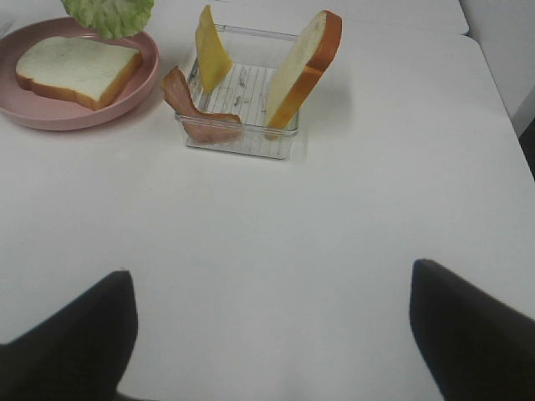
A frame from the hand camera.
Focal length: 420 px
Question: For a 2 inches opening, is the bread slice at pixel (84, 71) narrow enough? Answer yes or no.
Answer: no

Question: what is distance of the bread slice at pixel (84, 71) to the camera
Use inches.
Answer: 19.9 inches

